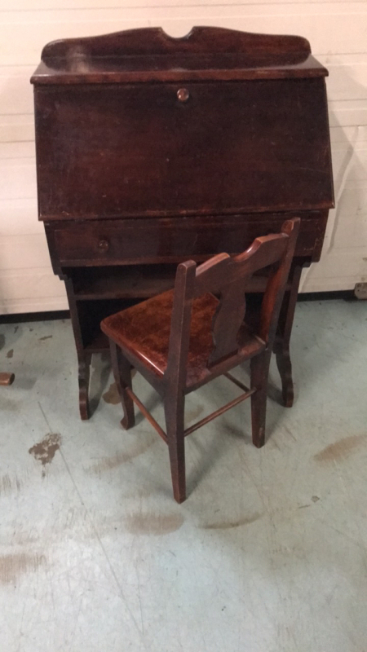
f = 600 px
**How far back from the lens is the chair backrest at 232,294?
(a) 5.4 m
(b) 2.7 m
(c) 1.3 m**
c

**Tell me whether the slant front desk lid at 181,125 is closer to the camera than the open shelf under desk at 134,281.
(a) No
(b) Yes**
b

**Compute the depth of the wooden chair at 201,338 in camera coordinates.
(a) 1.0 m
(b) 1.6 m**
b

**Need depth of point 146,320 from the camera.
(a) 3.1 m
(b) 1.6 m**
b

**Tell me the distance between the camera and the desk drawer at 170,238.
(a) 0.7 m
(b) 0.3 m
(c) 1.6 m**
c

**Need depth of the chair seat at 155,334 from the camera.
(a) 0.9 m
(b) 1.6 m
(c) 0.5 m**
b

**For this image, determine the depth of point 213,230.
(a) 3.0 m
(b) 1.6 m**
b

